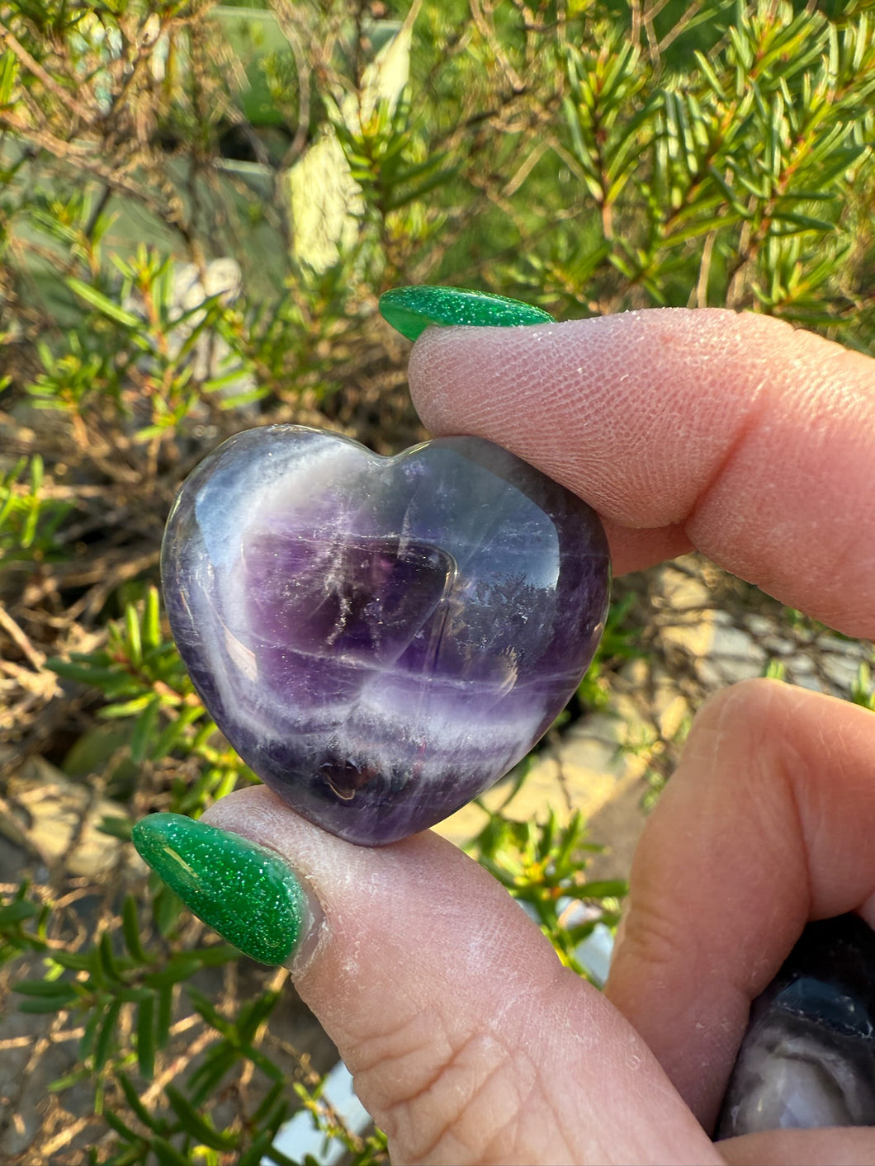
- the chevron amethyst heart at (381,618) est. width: 39 mm
